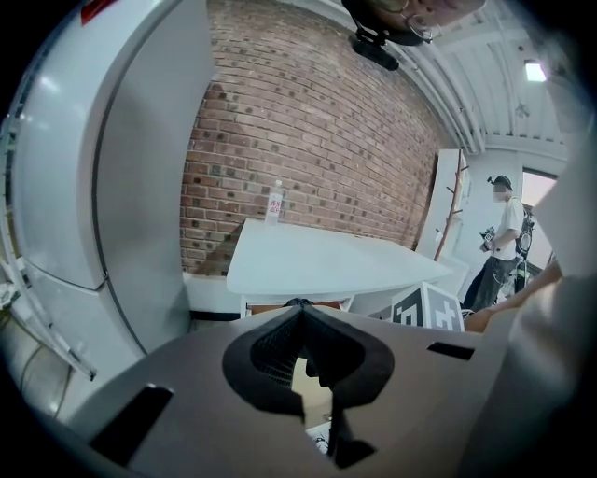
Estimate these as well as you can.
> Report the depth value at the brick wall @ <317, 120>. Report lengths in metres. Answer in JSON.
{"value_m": 0.675}
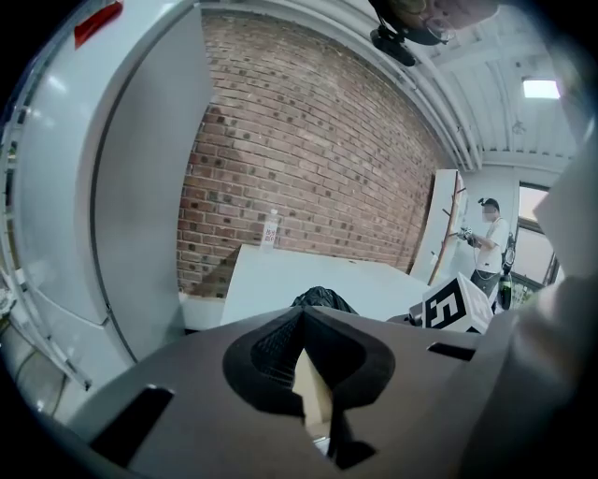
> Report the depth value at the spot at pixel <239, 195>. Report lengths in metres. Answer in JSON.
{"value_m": 0.689}
